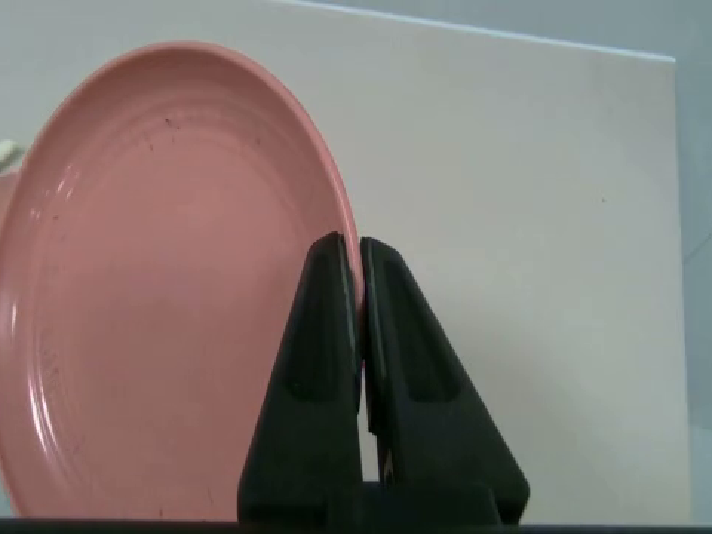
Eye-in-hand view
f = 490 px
Prompt: What's the distance from my viewpoint to the spot at (22, 98)?
Response: 53.5 cm

Prompt: How far is the spot at (278, 157) from where the picture was taken?
Response: 14.9 cm

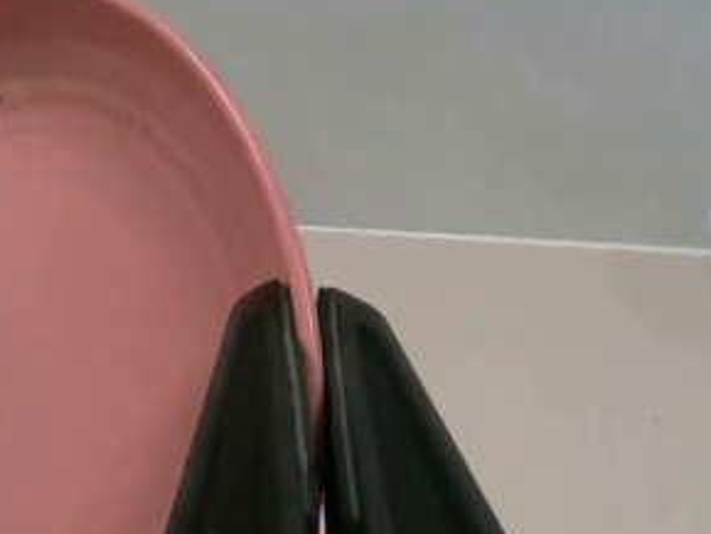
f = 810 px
Prompt: What's the distance from my viewpoint to the spot at (99, 30)?
Response: 15.2 cm

Prompt: How far is the spot at (643, 269) from where the picture was taken?
Response: 72.5 cm

